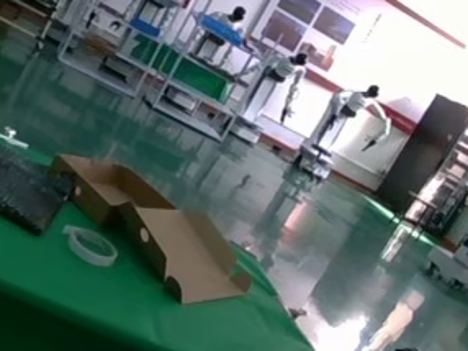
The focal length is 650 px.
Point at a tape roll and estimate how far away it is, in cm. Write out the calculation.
Position in the image: (92, 248)
Edge pixels: (68, 235), (115, 259)
Span in pixels = √((115 − 68)² + (259 − 235)²) = 53 px
True span ≈ 8.8 cm
Distance = focal length × true span / span in pixels = 650 × 8.8 / 53 = 107.9 cm
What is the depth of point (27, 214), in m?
1.042
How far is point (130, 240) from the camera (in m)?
1.184
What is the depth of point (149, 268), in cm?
112.8
